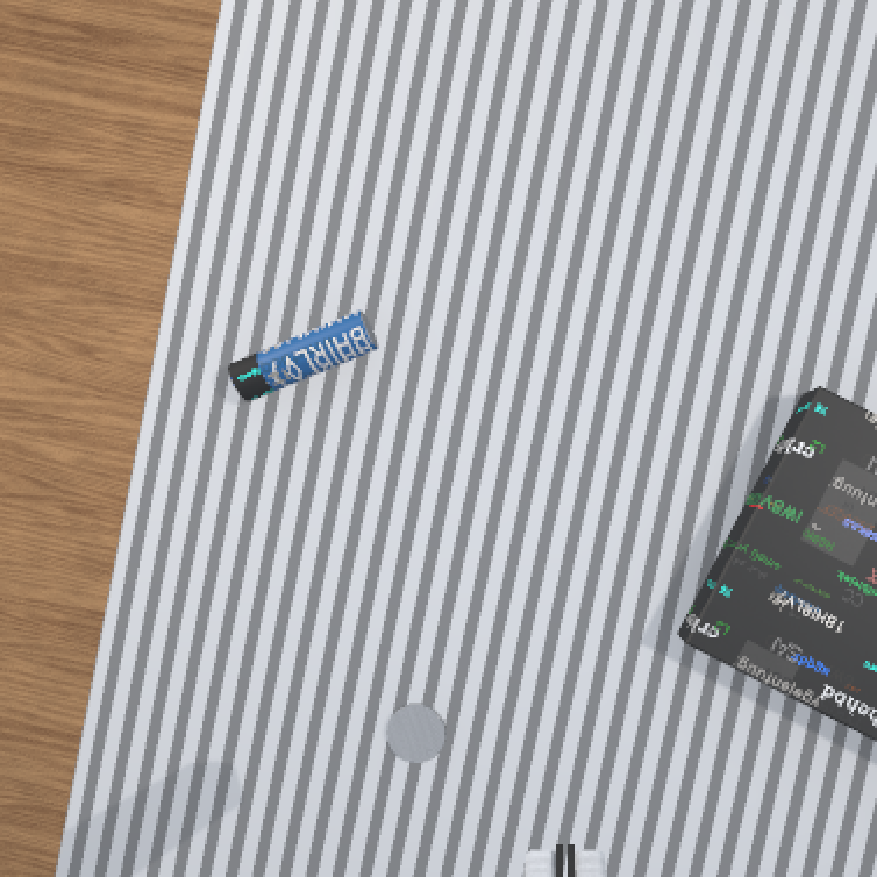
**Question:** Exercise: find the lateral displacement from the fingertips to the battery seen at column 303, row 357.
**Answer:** Left 8.8 cm.

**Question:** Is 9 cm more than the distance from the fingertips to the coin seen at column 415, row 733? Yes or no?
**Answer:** No.

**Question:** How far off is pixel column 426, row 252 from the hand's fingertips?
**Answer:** About 21.8 cm.

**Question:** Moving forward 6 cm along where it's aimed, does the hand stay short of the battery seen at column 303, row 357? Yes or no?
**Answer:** Yes.

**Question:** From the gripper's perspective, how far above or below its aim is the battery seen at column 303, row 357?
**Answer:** Up 7.6 cm.

